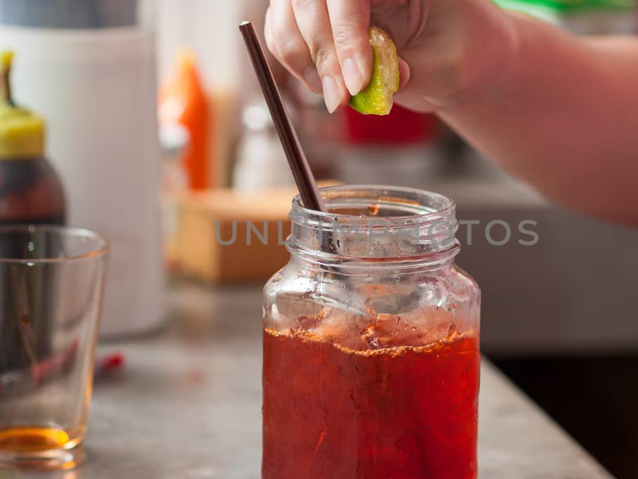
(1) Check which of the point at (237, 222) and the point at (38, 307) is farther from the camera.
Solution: point at (237, 222)
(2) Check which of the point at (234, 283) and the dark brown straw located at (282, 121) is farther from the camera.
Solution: point at (234, 283)
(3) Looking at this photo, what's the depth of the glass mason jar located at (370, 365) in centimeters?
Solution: 79.5
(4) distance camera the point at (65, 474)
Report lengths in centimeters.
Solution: 89.0
